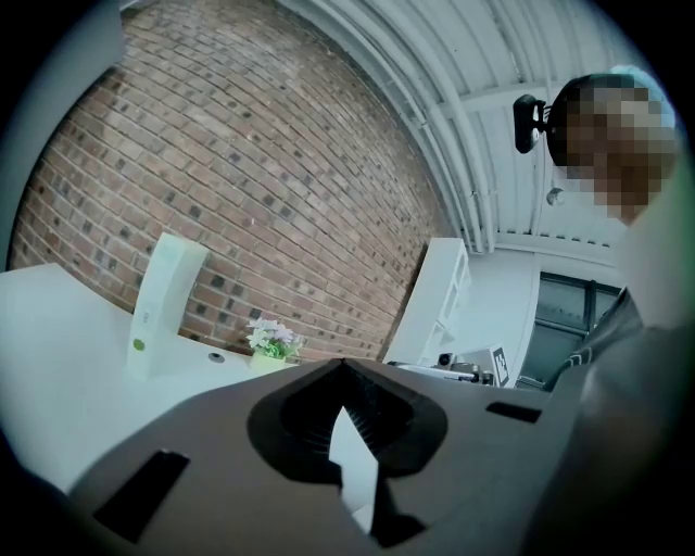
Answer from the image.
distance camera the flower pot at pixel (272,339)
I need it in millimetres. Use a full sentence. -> Relative to the camera, the flower pot at pixel (272,339) sits at a depth of 522 mm.
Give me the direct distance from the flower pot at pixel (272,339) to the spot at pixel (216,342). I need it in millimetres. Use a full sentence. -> The spot at pixel (216,342) lies at a distance from the flower pot at pixel (272,339) of about 244 mm.
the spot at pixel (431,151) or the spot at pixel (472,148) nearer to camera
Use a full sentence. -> Depth-wise, of the spot at pixel (431,151) and the spot at pixel (472,148), the nearer is the spot at pixel (472,148).
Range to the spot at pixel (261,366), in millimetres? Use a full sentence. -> The range from the camera to the spot at pixel (261,366) is 500 mm.
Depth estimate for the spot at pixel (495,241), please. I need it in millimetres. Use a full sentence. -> The distance from the camera to the spot at pixel (495,241) is 1863 mm.
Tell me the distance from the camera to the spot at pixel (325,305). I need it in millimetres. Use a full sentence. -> The distance between the lens and the spot at pixel (325,305) is 810 mm.
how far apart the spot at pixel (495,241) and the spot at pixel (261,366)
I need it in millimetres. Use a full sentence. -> The segment joining the spot at pixel (495,241) and the spot at pixel (261,366) has a length of 2951 mm.
